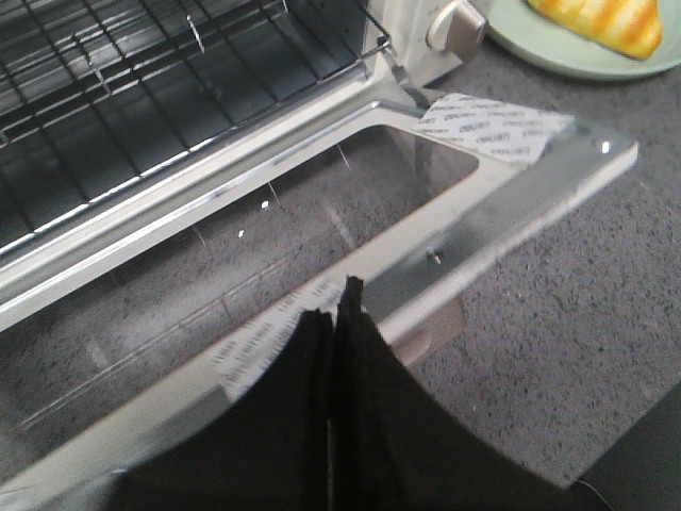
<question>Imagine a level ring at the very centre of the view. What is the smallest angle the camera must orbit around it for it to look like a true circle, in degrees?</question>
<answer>21</answer>
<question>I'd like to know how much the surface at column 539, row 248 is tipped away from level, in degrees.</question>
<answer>0</answer>
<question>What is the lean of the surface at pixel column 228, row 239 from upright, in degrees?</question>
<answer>89</answer>
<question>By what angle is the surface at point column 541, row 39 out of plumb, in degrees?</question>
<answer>84</answer>
